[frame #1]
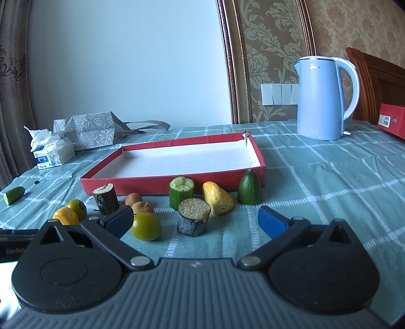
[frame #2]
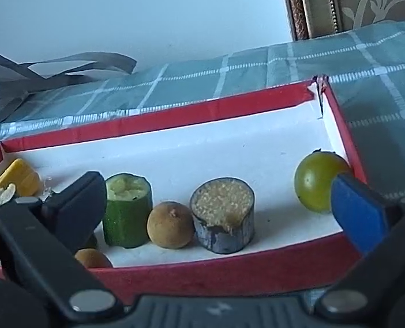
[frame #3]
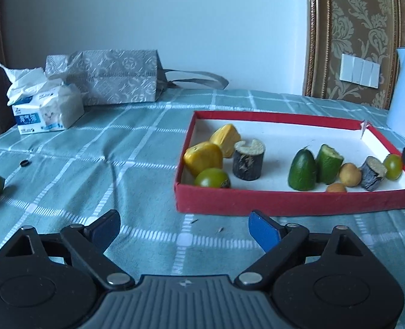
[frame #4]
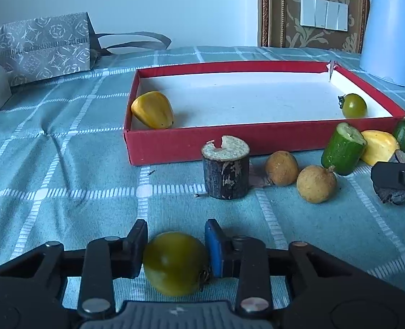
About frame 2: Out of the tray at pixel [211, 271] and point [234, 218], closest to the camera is the tray at pixel [211, 271].
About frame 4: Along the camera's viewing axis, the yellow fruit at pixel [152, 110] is 25.0 centimetres out.
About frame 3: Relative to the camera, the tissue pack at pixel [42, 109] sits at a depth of 33.2 centimetres.
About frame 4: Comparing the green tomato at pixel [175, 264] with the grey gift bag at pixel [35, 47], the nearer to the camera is the green tomato.
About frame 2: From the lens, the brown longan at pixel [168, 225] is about 24.6 centimetres away.
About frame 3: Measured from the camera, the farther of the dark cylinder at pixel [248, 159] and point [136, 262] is the dark cylinder at pixel [248, 159].
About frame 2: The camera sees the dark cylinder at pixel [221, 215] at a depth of 22.6 centimetres.
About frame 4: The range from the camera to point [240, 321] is 5.6 centimetres.
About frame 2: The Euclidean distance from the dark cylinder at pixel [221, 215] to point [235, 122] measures 15.0 centimetres.
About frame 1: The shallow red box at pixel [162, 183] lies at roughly 27.3 centimetres from the camera.
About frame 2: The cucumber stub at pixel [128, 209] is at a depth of 25.8 centimetres.
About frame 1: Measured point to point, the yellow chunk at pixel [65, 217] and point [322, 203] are 34.2 centimetres apart.
